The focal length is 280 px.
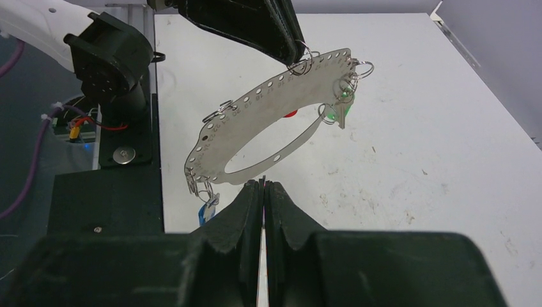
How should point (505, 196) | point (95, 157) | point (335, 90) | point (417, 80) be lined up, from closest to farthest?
point (335, 90), point (95, 157), point (505, 196), point (417, 80)

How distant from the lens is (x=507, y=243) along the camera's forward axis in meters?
0.42

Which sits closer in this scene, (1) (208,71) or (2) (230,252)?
(2) (230,252)

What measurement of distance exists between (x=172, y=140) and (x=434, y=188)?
0.43 m

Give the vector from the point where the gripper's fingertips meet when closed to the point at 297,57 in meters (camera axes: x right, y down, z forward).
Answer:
(0.022, -0.080, 0.032)

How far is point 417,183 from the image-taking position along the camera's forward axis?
17.95 inches

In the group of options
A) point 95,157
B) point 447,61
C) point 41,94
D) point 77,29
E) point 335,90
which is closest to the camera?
point 335,90

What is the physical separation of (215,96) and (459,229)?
0.45 meters

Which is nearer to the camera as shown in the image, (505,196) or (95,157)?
(95,157)

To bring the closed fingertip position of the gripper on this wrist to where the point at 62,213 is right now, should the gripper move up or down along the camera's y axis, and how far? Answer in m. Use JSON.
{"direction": "down", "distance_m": 0.058}

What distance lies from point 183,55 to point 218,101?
13.0cm

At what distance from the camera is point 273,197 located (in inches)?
4.53

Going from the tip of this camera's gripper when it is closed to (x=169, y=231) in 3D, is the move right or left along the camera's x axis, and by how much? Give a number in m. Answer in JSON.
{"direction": "left", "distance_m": 0.125}

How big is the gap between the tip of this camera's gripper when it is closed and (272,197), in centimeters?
3.4

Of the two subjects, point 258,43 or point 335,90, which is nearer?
point 258,43

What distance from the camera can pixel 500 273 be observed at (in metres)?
0.40

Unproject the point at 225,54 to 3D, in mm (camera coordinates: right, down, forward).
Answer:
(-87, -196, 549)

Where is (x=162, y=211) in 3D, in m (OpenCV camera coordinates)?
(-0.142, 0.078, 0.368)

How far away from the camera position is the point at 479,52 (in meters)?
0.68

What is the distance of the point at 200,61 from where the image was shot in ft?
1.73

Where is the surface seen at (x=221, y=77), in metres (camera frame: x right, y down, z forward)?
(-0.088, -0.139, 0.514)

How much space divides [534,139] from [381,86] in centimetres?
34.1

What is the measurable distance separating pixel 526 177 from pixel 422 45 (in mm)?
368

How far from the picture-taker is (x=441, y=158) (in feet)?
1.61

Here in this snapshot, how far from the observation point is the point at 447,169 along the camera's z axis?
0.48 m

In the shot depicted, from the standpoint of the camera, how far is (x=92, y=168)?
384 mm

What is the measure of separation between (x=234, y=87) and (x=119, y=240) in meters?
0.49
